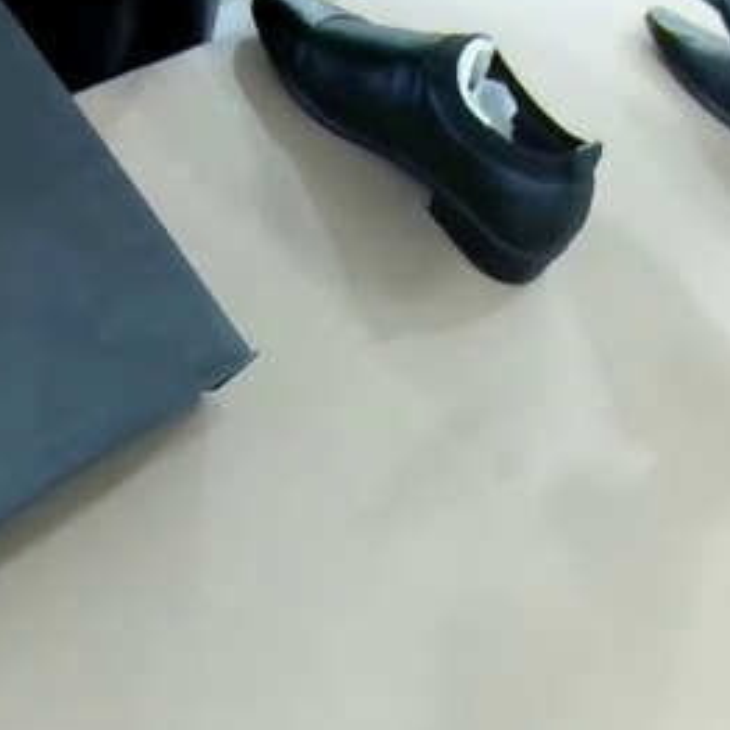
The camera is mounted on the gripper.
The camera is 43cm above the work surface.
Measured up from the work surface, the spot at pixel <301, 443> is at 0cm.
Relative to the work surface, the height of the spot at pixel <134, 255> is 8cm.
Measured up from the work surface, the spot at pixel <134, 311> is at 7cm.
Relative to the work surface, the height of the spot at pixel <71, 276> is 8cm.
